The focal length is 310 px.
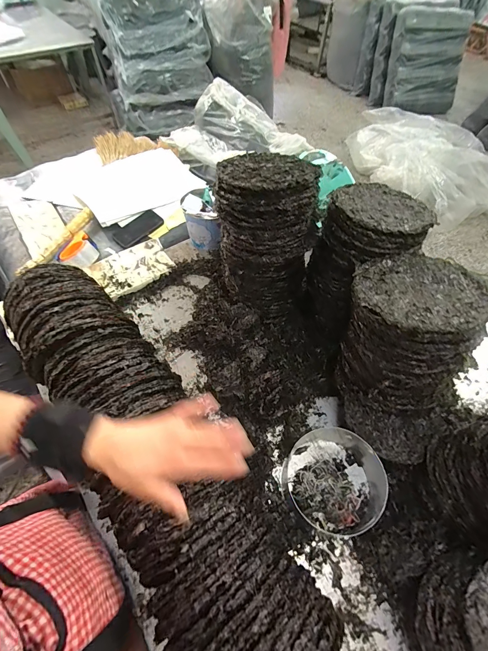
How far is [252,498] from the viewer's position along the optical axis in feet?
1.523

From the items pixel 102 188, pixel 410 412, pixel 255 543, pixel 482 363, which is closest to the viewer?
pixel 255 543

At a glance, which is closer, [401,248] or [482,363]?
[401,248]

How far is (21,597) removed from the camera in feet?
1.013

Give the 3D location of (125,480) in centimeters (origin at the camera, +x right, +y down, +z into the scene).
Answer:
(-13.4, 17.5, 34.7)

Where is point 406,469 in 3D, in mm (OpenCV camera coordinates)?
(337, 297, 635)

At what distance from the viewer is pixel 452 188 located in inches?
87.66

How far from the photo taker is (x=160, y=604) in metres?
0.385

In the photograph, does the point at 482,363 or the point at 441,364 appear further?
the point at 482,363

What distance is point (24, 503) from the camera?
453mm

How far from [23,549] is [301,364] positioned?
23.73 inches

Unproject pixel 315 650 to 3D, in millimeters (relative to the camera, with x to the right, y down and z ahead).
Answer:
(83, 378, 357)

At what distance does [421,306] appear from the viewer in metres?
0.472

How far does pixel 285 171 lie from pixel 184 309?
46.5 centimetres

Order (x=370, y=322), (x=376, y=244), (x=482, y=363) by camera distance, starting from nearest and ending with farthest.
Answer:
(x=370, y=322) → (x=376, y=244) → (x=482, y=363)

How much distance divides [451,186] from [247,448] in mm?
2649

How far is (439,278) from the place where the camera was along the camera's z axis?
517 mm

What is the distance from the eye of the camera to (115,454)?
349 mm

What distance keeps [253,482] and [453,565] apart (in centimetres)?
34.9

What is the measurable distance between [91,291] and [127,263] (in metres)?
0.286

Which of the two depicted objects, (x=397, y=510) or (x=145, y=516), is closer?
(x=145, y=516)

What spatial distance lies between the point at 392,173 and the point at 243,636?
2888 millimetres

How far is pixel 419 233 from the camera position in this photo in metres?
0.575
